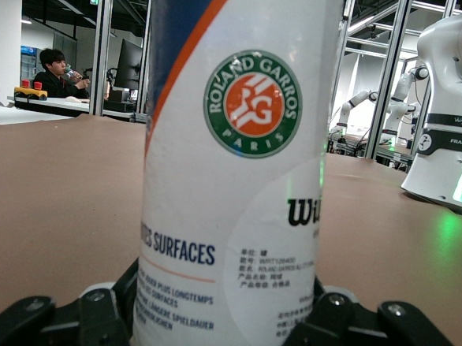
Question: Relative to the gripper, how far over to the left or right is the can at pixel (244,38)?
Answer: right 0.011 m

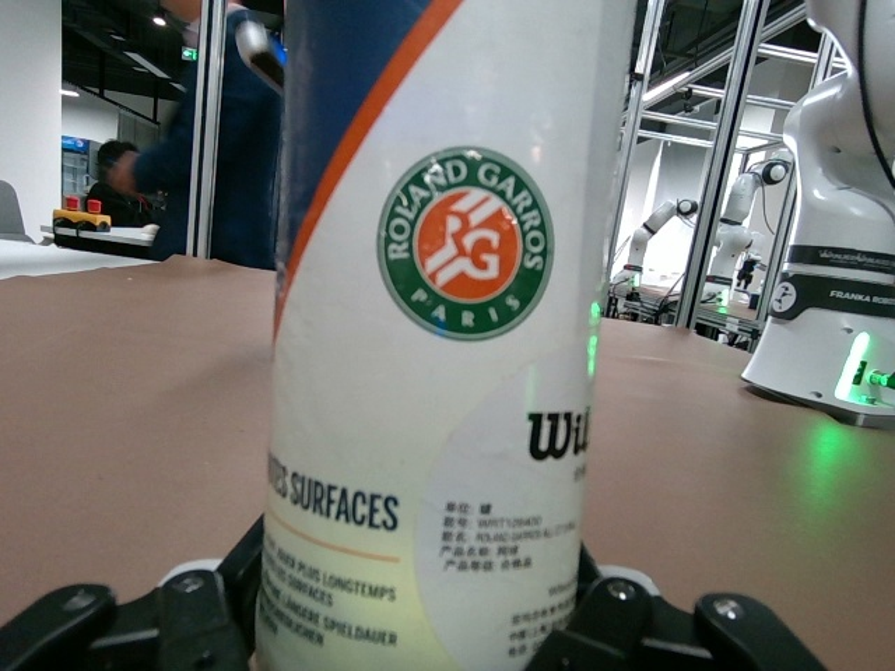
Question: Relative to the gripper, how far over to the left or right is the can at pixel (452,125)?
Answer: right 0.011 m

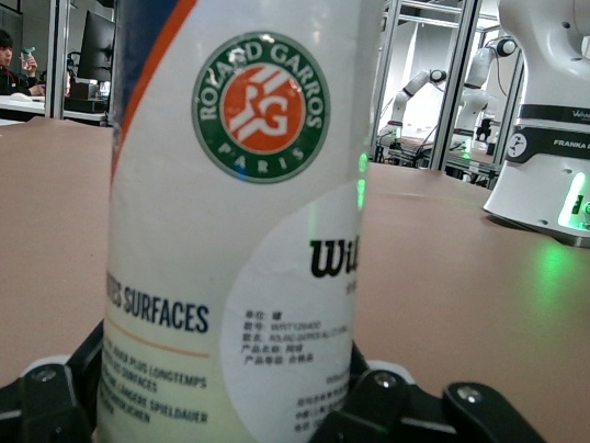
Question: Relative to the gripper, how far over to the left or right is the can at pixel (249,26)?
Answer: right 0.010 m

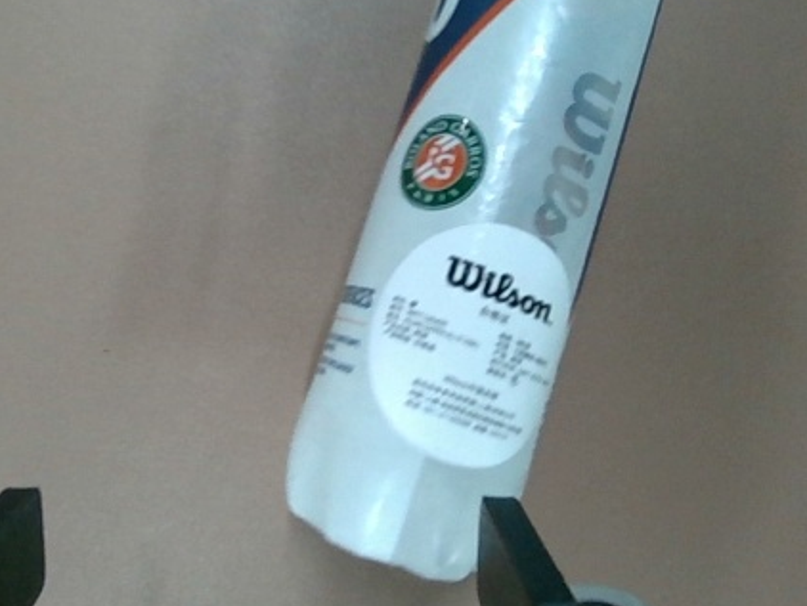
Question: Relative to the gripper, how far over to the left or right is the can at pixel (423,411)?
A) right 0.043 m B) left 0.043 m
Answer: A

